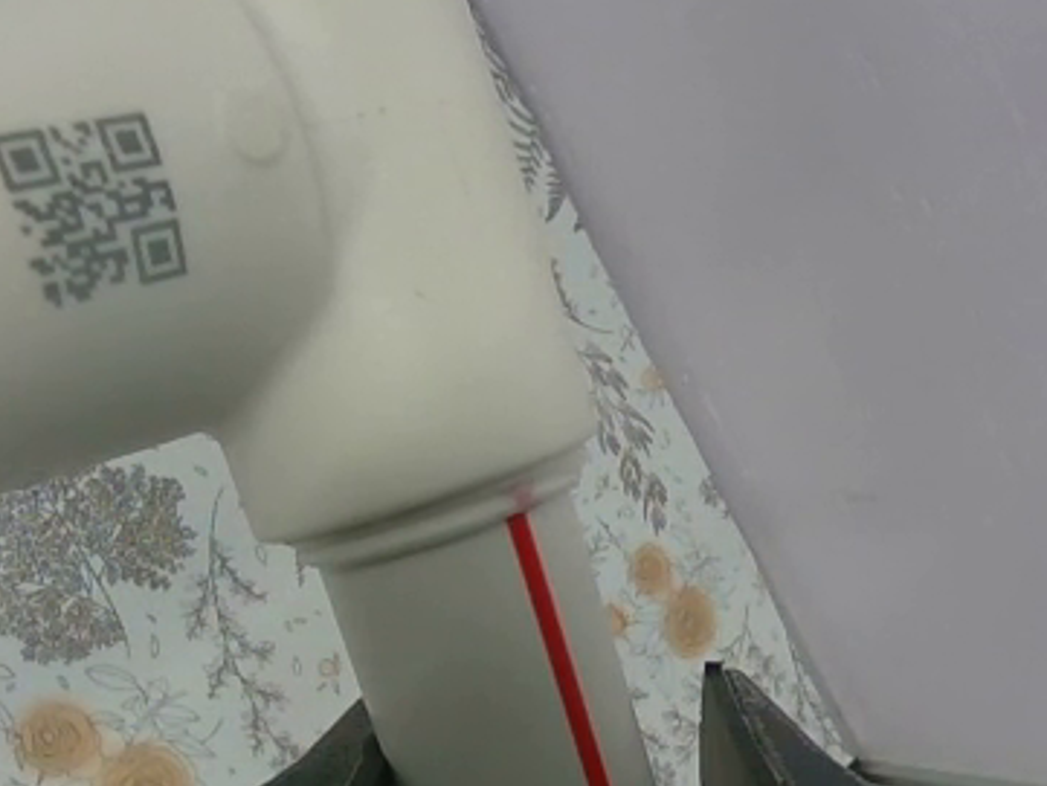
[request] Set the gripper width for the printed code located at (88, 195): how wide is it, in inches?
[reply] Looks like 0.4 inches.
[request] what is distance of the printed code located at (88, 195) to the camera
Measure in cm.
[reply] Somewhere near 7.5 centimetres.
